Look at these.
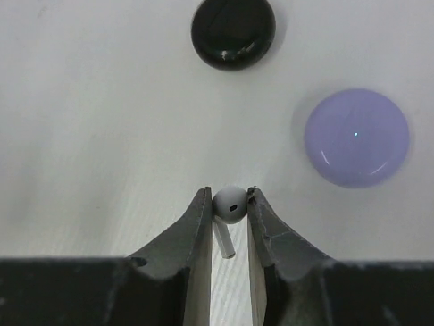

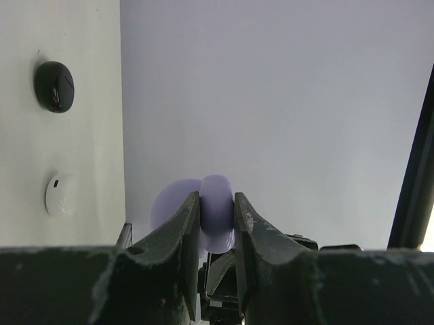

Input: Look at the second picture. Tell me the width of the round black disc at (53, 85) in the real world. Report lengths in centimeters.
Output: 3.9 cm.
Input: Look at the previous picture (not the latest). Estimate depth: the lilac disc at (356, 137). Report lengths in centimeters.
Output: 16.1 cm.
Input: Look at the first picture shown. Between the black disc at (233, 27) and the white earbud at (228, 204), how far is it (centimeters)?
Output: 10.8 cm.
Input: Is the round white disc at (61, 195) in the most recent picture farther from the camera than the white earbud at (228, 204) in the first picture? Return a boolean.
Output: True
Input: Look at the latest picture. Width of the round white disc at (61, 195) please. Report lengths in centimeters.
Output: 3.1 cm.
